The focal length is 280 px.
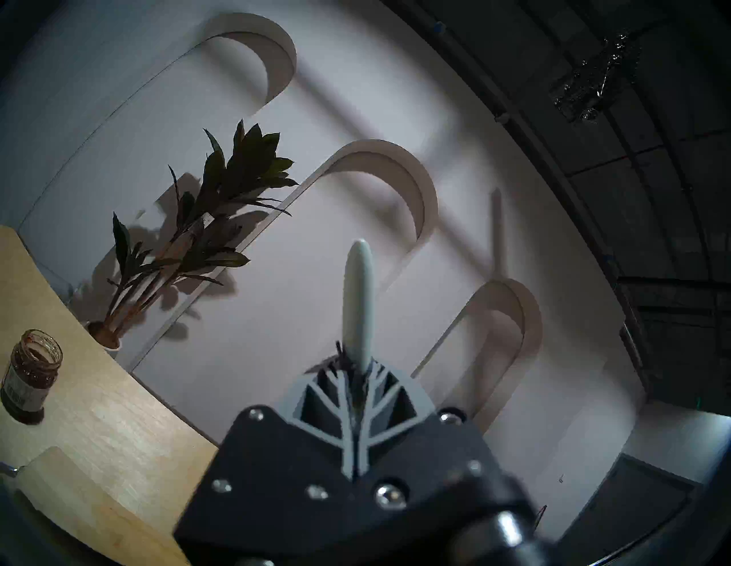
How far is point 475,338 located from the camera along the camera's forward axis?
6.939 ft

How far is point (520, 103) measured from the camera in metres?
3.071

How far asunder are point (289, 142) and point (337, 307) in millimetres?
1056

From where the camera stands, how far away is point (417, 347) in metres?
1.763

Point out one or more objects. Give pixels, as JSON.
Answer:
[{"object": "handle", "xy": [357, 296]}]

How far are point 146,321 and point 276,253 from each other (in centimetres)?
82.2

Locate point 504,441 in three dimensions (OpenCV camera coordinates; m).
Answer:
(1.113, 1.230, 1.943)

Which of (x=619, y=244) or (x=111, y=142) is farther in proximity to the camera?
(x=619, y=244)

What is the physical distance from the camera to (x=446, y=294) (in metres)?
1.826

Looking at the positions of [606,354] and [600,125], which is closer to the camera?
[606,354]

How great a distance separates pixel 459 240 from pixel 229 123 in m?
1.695

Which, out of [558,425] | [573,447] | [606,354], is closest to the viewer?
[558,425]

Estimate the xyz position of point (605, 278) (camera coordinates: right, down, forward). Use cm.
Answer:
(232.0, -1.8, 229.7)

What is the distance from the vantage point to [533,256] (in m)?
2.042

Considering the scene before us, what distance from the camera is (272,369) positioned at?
1709 mm

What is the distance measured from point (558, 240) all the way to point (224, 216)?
2.450 meters

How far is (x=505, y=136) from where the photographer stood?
1996mm

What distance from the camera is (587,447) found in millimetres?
2531
